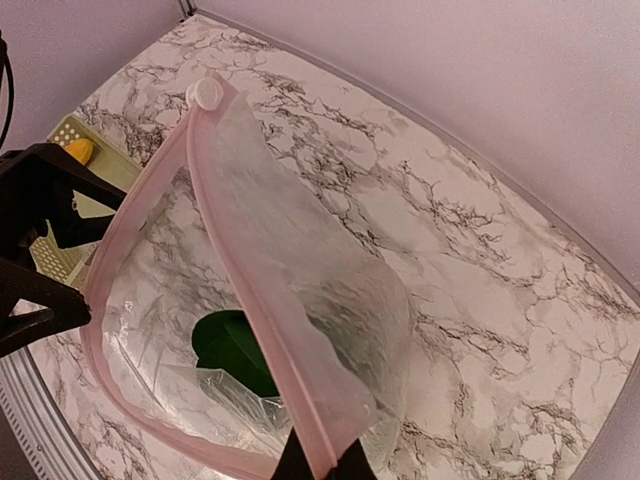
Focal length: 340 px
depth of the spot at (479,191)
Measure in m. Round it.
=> 0.44
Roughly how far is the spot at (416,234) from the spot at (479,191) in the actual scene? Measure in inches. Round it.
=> 5
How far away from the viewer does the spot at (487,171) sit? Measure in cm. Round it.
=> 45
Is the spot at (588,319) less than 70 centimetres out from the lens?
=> yes
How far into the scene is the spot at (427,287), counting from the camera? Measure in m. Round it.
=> 0.40
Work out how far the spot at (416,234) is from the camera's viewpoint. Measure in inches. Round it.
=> 17
